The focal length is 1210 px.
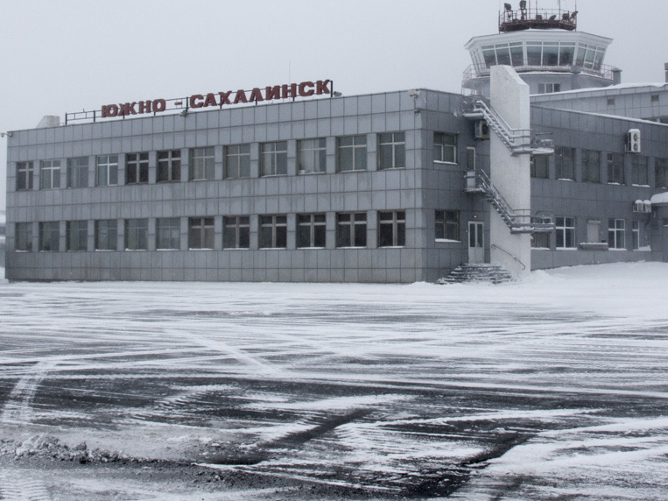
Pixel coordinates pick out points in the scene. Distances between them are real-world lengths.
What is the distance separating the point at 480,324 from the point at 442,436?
17544mm

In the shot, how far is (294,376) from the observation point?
59.6ft

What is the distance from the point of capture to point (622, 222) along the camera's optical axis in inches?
2833

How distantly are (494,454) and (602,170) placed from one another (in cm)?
6094

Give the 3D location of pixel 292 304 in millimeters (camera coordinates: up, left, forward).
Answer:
(-1785, 1370, 41237)

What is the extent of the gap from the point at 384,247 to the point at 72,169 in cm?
2543

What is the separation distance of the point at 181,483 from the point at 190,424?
126 inches

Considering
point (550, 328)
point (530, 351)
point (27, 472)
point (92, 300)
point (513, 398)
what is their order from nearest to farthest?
point (27, 472)
point (513, 398)
point (530, 351)
point (550, 328)
point (92, 300)

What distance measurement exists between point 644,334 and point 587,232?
43354mm

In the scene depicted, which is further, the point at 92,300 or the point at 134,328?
the point at 92,300

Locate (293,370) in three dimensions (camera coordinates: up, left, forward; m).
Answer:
(-1.84, 0.61, 18.96)

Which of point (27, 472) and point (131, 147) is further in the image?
point (131, 147)

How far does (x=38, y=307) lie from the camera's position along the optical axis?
4040cm

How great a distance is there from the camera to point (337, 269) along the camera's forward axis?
212ft

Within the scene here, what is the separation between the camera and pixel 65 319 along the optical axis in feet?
110

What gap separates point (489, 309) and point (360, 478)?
26.7m

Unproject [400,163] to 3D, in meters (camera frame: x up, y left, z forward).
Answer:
(4.50, -3.44, 62.07)

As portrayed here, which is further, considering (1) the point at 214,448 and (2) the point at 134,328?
(2) the point at 134,328

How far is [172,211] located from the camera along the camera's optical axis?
2854 inches

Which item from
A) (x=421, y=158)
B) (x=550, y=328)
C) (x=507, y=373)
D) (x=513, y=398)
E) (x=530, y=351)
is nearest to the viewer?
(x=513, y=398)

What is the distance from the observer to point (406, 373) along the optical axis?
18419 mm

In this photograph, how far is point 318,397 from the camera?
1564 centimetres

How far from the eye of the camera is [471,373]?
722 inches
